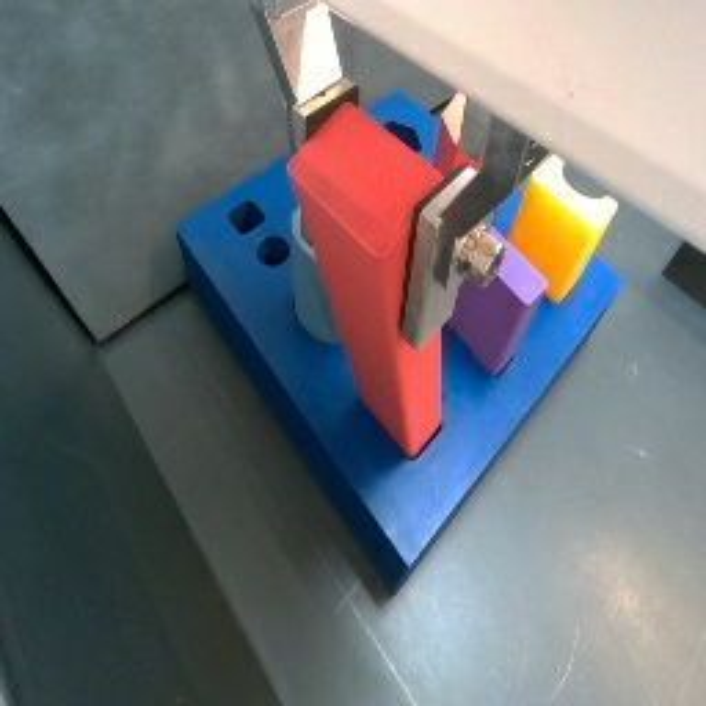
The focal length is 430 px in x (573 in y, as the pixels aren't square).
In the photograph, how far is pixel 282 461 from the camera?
0.28m

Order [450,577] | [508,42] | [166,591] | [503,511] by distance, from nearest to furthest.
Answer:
[508,42] < [166,591] < [450,577] < [503,511]

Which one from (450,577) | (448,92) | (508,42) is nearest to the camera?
(508,42)

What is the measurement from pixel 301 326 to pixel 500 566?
6.47 inches

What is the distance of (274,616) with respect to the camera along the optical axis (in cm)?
24.1

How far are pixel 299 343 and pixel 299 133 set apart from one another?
144 mm

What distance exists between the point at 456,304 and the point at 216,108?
0.22m

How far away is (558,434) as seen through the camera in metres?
0.31

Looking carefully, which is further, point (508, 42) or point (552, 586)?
point (552, 586)

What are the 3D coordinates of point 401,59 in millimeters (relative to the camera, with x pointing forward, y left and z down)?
(436, -58, -226)

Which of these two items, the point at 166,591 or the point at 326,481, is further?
the point at 326,481

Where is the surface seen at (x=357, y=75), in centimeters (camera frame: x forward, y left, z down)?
(41.0, -1.2, -20.1)

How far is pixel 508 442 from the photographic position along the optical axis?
268mm

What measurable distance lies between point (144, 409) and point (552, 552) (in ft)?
0.90

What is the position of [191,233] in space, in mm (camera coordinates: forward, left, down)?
(300, 107, -64)

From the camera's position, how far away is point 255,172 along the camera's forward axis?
0.36 meters

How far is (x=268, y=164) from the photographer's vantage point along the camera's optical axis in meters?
0.37

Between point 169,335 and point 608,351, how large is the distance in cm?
34.2

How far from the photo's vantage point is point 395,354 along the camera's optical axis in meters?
0.15

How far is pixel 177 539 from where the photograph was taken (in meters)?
0.23

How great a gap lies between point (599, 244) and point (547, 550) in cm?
24.1

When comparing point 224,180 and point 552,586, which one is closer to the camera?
point 552,586

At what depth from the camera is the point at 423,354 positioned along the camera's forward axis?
163 millimetres
